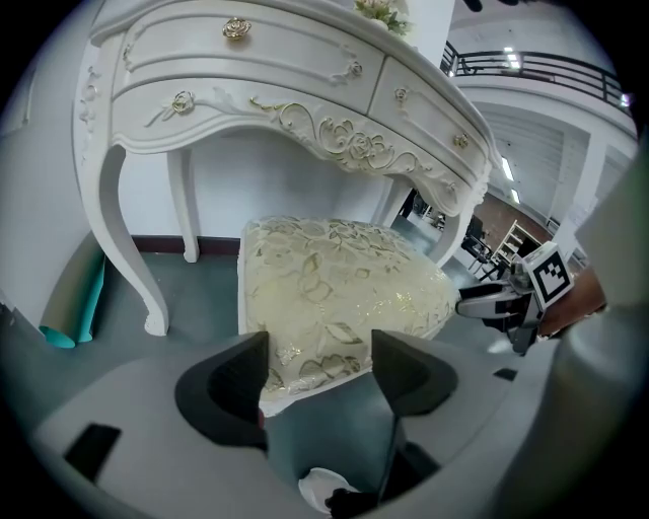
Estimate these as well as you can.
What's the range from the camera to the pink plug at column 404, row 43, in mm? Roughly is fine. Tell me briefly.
I can't see the pink plug here.

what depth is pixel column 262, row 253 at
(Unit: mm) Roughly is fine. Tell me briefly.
Close to 124 mm.

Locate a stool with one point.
column 345, row 288

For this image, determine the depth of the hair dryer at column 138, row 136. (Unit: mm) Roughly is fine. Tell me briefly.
No hair dryer in view, so I can't say.

